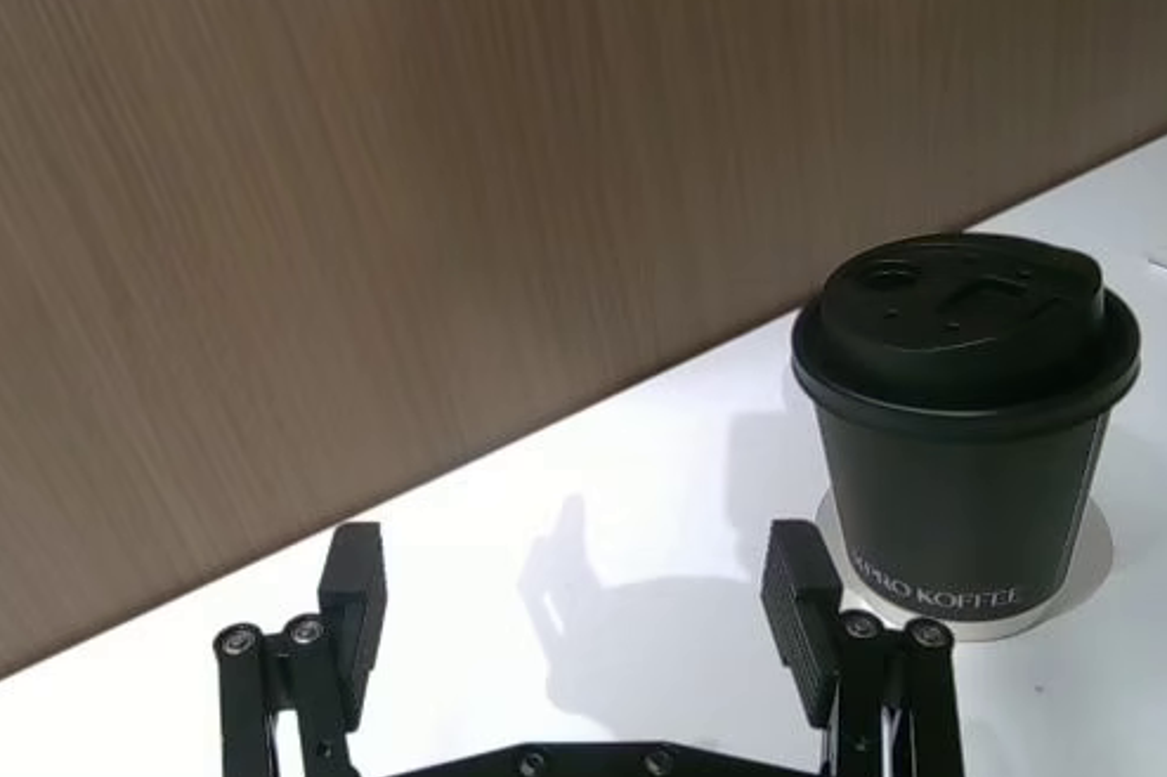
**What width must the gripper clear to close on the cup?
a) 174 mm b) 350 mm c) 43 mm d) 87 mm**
d) 87 mm

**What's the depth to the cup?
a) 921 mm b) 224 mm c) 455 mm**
b) 224 mm

